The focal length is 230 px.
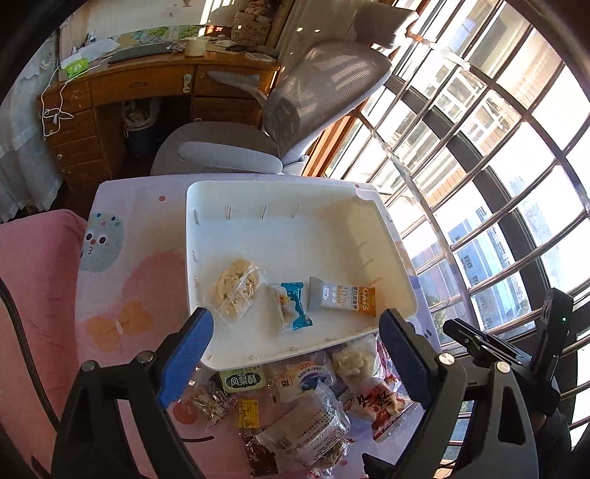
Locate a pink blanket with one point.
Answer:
(33,294)

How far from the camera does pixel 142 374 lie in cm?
5.8

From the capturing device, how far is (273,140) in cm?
83.6

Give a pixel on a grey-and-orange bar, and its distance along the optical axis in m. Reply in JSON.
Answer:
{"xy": [340, 296], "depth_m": 0.357}

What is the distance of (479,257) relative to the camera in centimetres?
40.1

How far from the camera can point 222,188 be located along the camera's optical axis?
0.31 m

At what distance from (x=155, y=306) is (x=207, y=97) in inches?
35.50

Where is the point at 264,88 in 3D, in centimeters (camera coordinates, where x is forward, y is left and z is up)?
(79.2, 12.4, 69.2)

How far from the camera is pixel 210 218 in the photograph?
1.174 feet

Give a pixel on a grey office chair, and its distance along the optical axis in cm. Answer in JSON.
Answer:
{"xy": [316, 96], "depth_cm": 55.2}

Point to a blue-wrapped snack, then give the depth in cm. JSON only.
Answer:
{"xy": [292, 306], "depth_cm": 31.6}

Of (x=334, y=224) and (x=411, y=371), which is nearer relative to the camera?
(x=411, y=371)

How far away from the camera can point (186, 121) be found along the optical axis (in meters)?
0.94

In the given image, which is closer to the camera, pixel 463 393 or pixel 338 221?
pixel 463 393

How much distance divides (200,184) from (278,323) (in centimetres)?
22.7

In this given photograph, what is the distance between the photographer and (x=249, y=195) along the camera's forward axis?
0.34m

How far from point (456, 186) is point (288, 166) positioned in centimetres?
45.0

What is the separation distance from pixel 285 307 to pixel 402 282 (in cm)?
19.2

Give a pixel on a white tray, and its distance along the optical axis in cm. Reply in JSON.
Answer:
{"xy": [295, 220], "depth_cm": 42.4}

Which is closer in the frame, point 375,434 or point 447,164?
point 375,434

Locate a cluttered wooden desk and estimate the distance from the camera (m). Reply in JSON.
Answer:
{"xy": [147, 81], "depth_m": 0.577}

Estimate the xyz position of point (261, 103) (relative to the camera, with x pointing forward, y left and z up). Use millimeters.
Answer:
(788, 134, 601)

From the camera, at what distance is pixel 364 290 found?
1.229 ft
